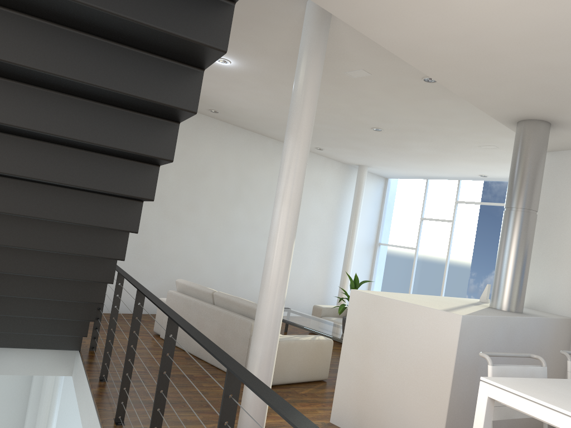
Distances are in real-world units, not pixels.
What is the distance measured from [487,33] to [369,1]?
1.96 ft

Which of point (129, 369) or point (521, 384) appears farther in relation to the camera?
point (129, 369)

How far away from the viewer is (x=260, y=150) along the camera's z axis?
21.4ft

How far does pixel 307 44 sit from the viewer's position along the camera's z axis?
8.77ft

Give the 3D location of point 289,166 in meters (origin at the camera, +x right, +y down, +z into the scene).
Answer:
(0.02, -0.32, 2.65)

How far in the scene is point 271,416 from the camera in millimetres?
3044

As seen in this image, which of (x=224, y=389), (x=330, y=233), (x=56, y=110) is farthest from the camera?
(x=330, y=233)

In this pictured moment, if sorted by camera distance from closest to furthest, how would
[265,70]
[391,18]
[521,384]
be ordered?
[521,384] < [391,18] < [265,70]

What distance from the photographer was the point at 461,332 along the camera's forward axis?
2.59 meters

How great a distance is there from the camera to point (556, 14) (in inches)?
81.7

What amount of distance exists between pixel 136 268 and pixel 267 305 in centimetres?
326

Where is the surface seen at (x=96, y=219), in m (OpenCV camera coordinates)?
(-0.92, -0.04, 2.39)

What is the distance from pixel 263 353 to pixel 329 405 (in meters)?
1.07

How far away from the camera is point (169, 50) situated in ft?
5.55

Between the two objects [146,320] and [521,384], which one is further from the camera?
[146,320]

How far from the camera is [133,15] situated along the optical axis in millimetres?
1491

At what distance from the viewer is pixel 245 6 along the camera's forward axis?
9.57ft

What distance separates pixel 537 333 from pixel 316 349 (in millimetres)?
1588

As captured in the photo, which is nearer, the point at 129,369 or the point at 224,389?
the point at 224,389

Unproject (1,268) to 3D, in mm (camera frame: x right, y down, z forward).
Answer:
(-1523, 225, 2649)

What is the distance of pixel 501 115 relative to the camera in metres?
3.50

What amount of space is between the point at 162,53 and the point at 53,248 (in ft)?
4.33

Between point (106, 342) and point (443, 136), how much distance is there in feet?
12.4
